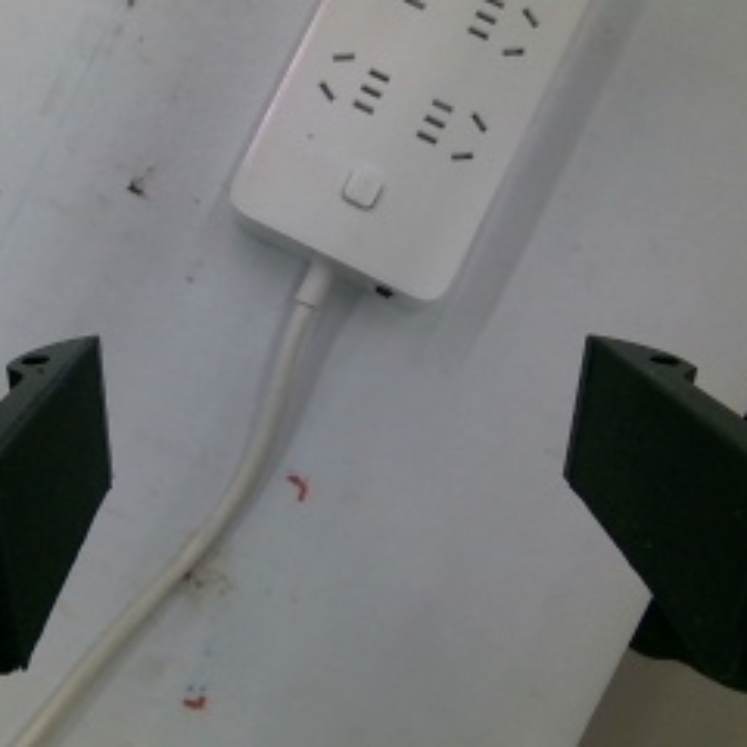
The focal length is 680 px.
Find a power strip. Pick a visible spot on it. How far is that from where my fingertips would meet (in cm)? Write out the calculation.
Where the fingertips would meet: at (338, 418), depth: about 11.4 cm
Power strip: at (368, 178), depth: about 24.1 cm
Ahead = object depth - fingertip depth = 24.1 - 11.4 = 12.7 cm
Right of the fingertips: about 2.2 cm
Down from the fingertips: about -7.7 cm
Distance = sqrt(ahead^2 + right^2 + down^2) = sqrt(12.7^2 + 2.2^2 + (-7.7)^2) = 15.0 cm
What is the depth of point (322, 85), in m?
0.24
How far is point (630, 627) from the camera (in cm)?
26.8
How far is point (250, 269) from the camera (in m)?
0.27
